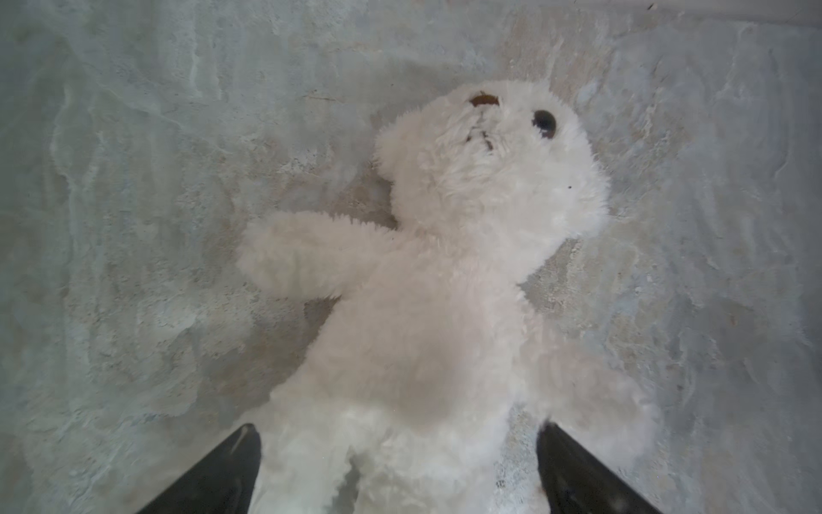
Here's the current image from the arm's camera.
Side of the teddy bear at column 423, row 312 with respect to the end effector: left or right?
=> right
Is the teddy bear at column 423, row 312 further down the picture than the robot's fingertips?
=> no
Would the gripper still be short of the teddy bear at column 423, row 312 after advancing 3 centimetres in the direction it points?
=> yes
